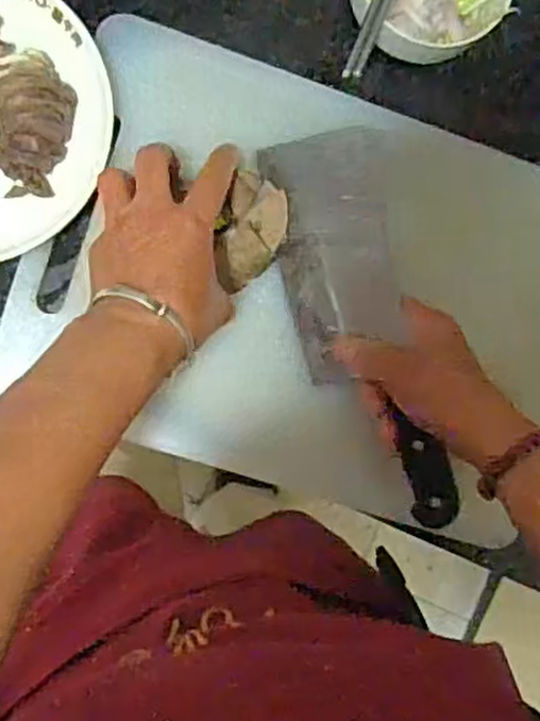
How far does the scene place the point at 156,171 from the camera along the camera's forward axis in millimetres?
448

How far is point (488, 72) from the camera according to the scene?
0.55 m

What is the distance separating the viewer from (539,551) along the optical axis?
16.62 inches

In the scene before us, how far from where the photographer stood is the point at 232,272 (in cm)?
50.2

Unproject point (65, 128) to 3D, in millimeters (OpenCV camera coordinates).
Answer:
(-132, -152, 495)

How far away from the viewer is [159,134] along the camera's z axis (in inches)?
19.91

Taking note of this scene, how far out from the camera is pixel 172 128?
1.665 ft

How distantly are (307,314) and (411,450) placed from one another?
117 mm

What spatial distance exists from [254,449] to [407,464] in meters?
0.11

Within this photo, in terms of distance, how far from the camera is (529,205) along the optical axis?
52.4 cm

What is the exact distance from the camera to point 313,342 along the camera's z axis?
52.9 centimetres

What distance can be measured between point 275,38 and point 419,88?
0.11 meters

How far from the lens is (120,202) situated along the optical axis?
0.45 m

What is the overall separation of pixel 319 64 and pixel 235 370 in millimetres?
225

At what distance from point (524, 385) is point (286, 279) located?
0.597 ft

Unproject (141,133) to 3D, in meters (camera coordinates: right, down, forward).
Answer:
(-0.084, -0.152, 0.504)

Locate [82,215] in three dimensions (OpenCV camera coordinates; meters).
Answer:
(-0.124, -0.097, 0.506)

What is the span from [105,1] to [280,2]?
12.0cm
